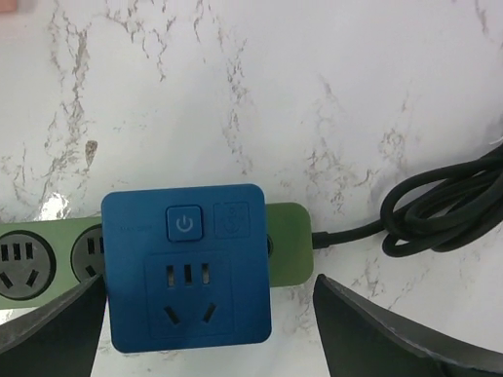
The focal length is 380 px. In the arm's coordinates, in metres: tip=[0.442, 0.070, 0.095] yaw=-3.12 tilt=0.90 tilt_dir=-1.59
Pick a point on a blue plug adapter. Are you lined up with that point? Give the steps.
Blue plug adapter: pixel (186, 268)
Going straight down, the gripper lands at: (208, 287)
Offset right in the picture ≈ -0.008 m
Offset up in the picture ≈ 0.008 m
Picture right, in the arm's axes = (cos(yaw), sin(yaw)) = (cos(-3.12), sin(-3.12)) = (-1.000, -0.022)
Picture up, in the arm's axes = (-sin(yaw), cos(yaw)) = (0.022, -1.000)
Move = offset right × picture right + offset up × picture up = -0.008 × (-1.000, -0.022) + 0.008 × (0.022, -1.000) = (0.008, -0.008) m
New position = tip + move = (0.442, 0.070) + (0.008, -0.008) = (0.450, 0.062) m
Length of the move = √(0.008² + (-0.008)²) = 0.011 m
Lined up (within 0.02 m)? 0.011 < 0.02, so yes
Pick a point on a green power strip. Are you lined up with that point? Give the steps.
Green power strip: pixel (1, 265)
Going straight down, the gripper lands at: (208, 287)
Offset right in the picture ≈ -0.105 m
Offset up in the picture ≈ 0.006 m
Picture right, in the arm's axes = (cos(yaw), sin(yaw)) = (cos(-3.12), sin(-3.12)) = (-1.000, -0.022)
Picture up, in the arm's axes = (-sin(yaw), cos(yaw)) = (0.022, -1.000)
Move = offset right × picture right + offset up × picture up = -0.105 × (-1.000, -0.022) + 0.006 × (0.022, -1.000) = (0.105, -0.004) m
New position = tip + move = (0.442, 0.070) + (0.105, -0.004) = (0.547, 0.066) m
Length of the move = √(0.105² + (-0.004)²) = 0.105 m
Lined up (within 0.02 m)? 0.105 ≥ 0.02, so no
